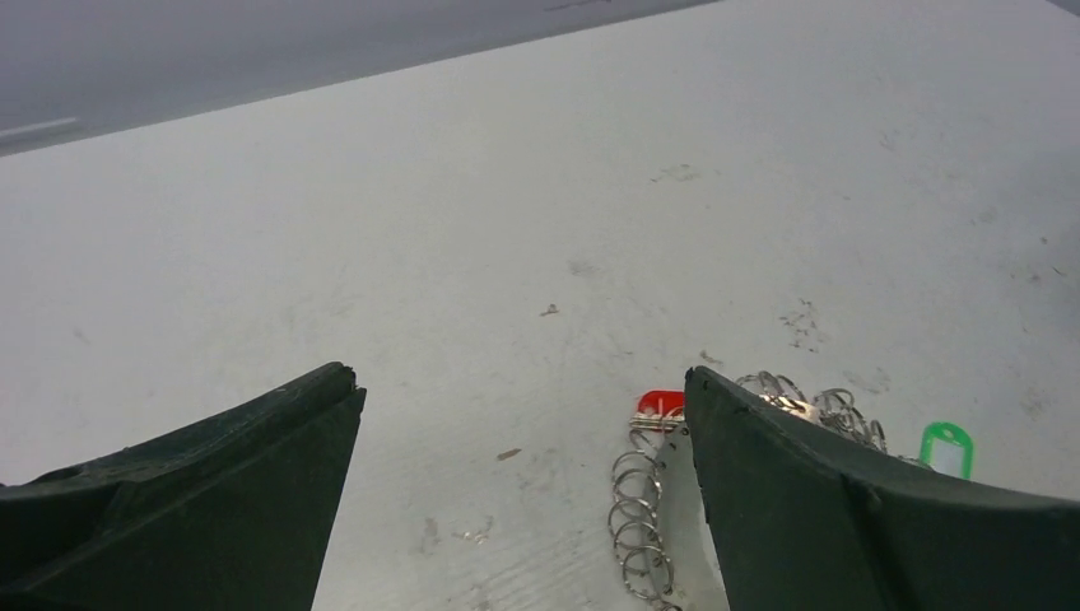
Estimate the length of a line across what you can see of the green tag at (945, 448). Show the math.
Physical size ≈ 2.7 cm
Edge pixels: (921, 444), (973, 454)
Size in pixels = sqrt((973 - 921)^2 + (454 - 444)^2) = 53 px
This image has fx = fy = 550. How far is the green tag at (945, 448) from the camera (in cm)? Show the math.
Depth = focal length * physical size / size in pixels = 550 * 2.7 / 53 = 28.0 cm
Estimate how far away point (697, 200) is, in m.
0.39
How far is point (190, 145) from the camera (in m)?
0.41
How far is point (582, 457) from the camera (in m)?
0.28
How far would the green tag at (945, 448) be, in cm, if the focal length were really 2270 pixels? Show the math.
Depth = focal length * physical size / size in pixels = 2270 * 2.7 / 53 = 115.6 cm
